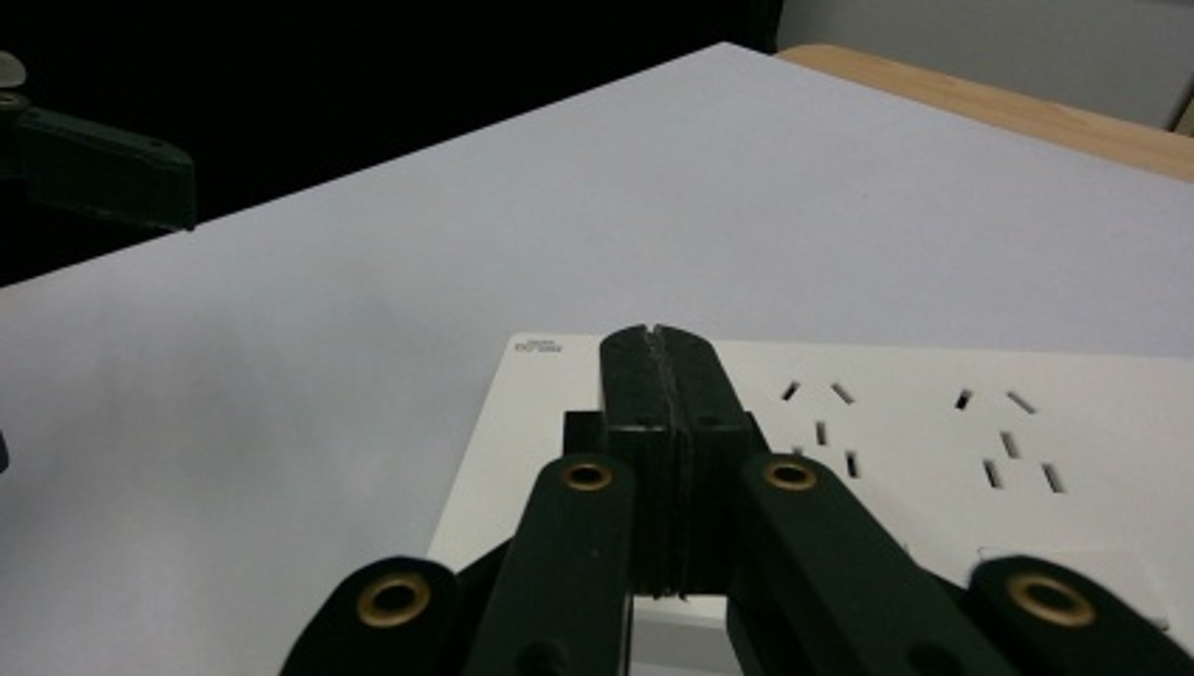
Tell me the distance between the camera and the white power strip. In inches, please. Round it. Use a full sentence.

Measured from the camera, the white power strip is 6 inches away.

